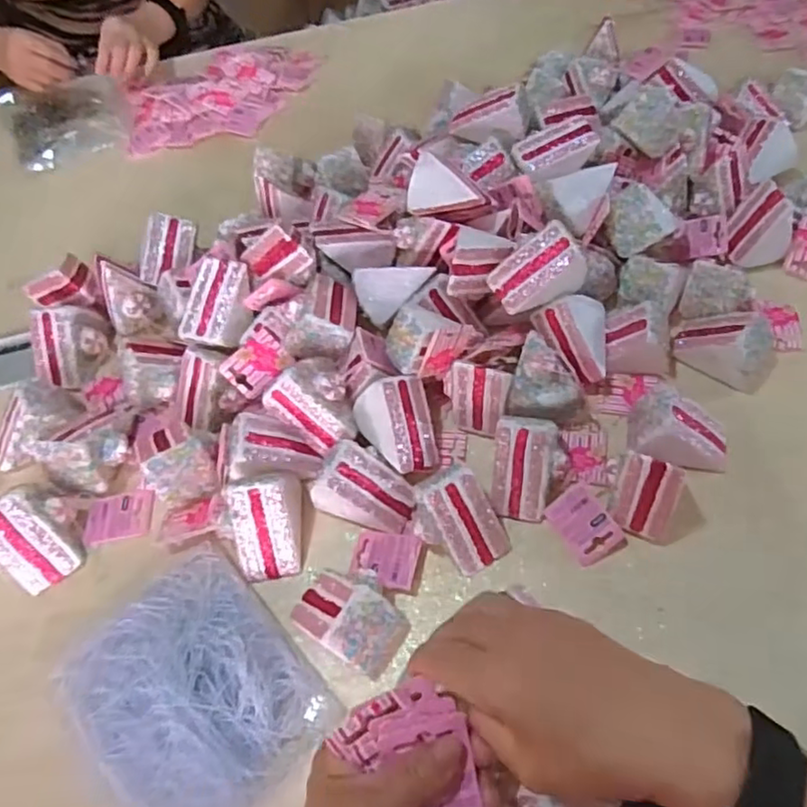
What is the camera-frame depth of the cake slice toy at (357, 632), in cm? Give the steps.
Edges: (307, 588), (399, 649)
Actual size across the view ≈ 8.8 cm
Size in the image = √((399 − 307)² + (649 − 588)²) = 110 px
Focal length ≈ 620 px
Distance = focal length × actual size / size in the image = 620 × 8.8 / 110 = 49.6 cm
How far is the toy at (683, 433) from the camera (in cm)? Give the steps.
Edges: (628, 415), (727, 450)
Actual size across the view ≈ 9.5 cm
Size in the image = √((727 − 628)² + (450 − 415)²) = 105 px
Distance = focal length × actual size / size in the image = 620 × 9.5 / 105 = 56.1 cm
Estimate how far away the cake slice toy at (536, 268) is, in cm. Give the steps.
Edges: (500, 303), (580, 245)
Actual size across the view ≈ 9.6 cm
Size in the image = √((580 − 500)² + (303 − 245)²) = 99 px
Distance = focal length × actual size / size in the image = 620 × 9.6 / 99 = 60.1 cm
